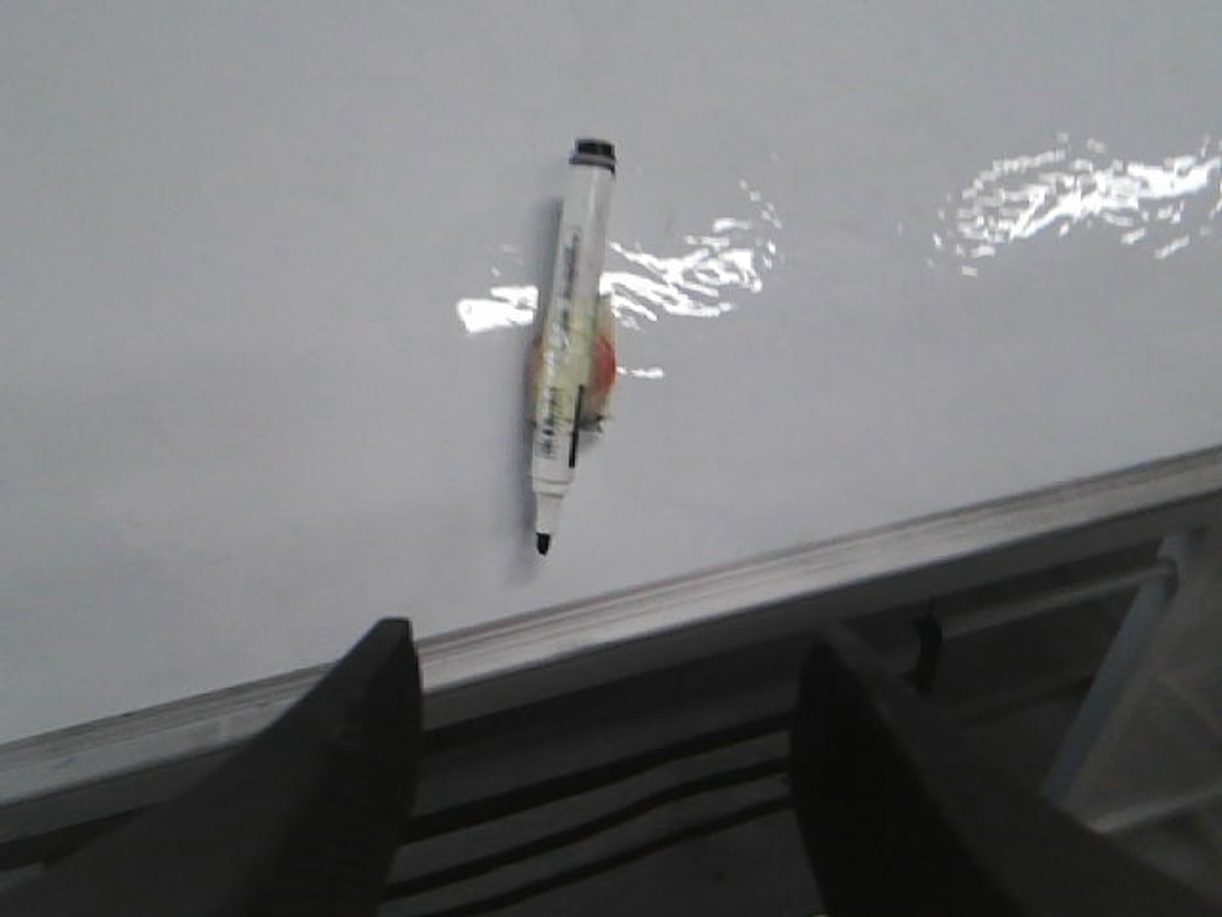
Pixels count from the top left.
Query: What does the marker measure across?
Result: 16 mm
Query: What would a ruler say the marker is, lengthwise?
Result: 134 mm
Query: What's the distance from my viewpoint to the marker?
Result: 300 mm
